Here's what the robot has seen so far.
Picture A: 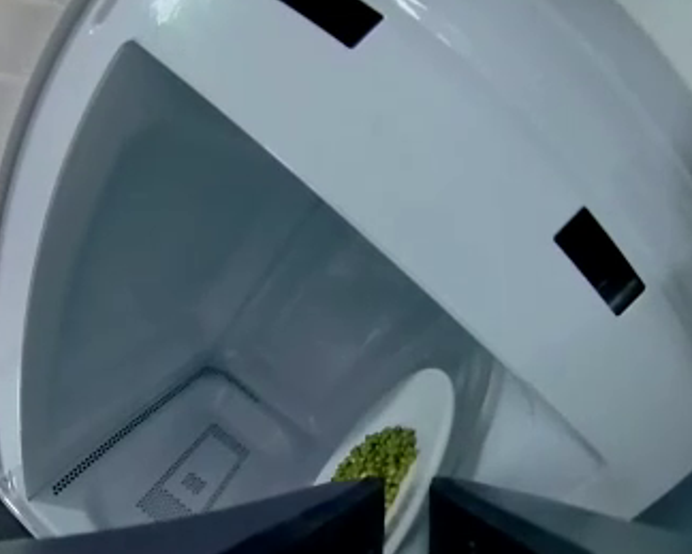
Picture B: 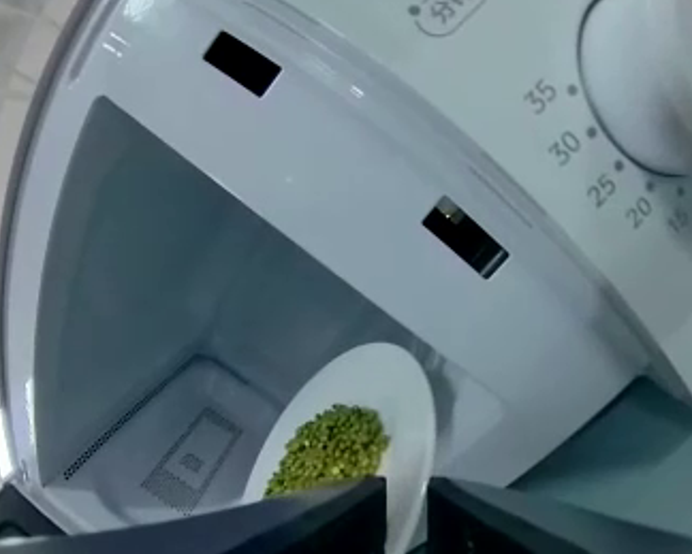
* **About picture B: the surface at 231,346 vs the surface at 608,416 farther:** surface at 231,346
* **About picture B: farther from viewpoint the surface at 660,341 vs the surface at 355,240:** surface at 355,240
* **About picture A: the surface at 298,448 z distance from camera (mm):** 367
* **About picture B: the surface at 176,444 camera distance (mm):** 313
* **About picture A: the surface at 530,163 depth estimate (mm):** 55
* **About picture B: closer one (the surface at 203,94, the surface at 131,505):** surface at 203,94
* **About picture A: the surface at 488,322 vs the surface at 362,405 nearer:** surface at 488,322
